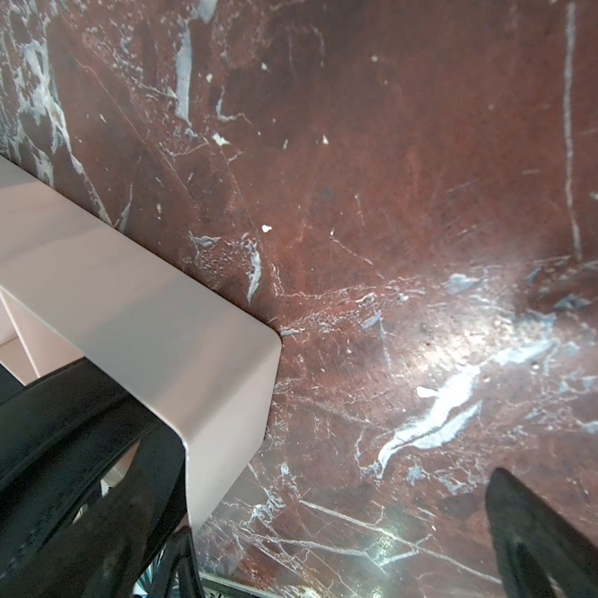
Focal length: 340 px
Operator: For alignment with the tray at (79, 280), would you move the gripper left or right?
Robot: The tray at (79, 280)? left.
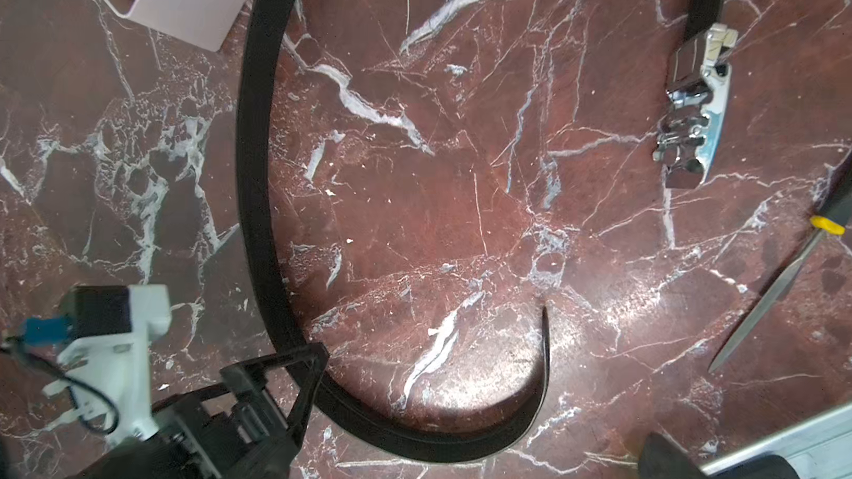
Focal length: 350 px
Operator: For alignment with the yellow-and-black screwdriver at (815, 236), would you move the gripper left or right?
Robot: The yellow-and-black screwdriver at (815, 236)? right.
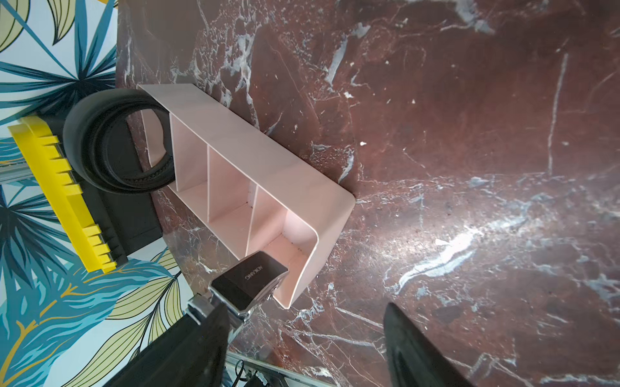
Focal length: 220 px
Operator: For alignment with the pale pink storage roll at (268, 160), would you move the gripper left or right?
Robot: The pale pink storage roll at (268, 160)? left.
